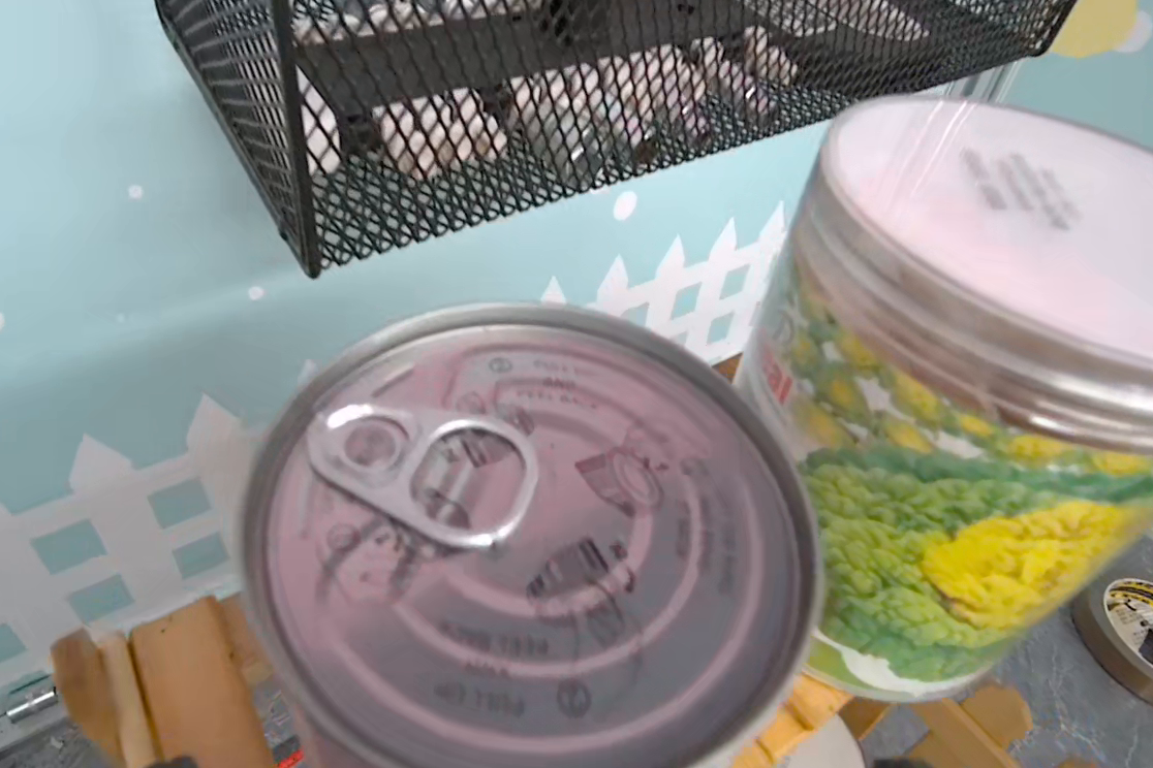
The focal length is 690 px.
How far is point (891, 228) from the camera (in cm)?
11.3
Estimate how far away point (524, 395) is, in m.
0.101
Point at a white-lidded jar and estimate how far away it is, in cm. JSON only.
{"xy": [1046, 319], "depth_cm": 9.9}
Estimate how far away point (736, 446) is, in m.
0.097
